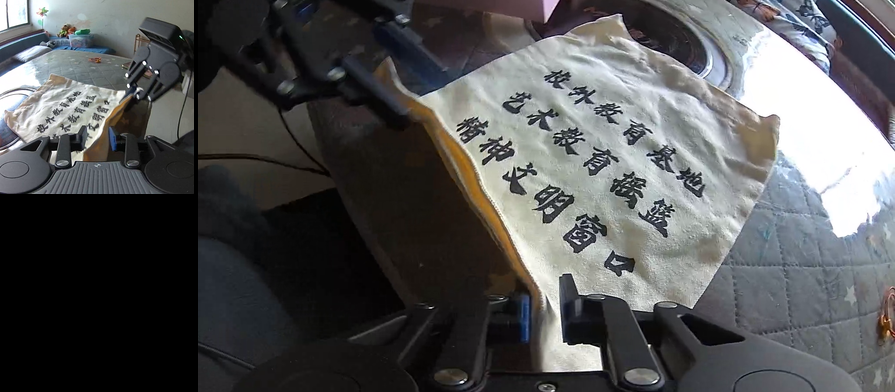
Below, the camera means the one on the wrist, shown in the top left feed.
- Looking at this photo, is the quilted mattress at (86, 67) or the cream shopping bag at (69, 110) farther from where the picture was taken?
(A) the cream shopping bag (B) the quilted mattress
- (B) the quilted mattress
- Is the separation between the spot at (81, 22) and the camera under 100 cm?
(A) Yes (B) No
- (B) No
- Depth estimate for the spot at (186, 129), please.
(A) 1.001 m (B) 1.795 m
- (A) 1.001 m
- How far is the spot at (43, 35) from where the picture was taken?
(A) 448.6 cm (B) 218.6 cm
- (B) 218.6 cm
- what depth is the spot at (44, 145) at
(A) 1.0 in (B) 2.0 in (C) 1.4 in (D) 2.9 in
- (D) 2.9 in
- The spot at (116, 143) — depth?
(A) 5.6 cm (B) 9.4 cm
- (B) 9.4 cm
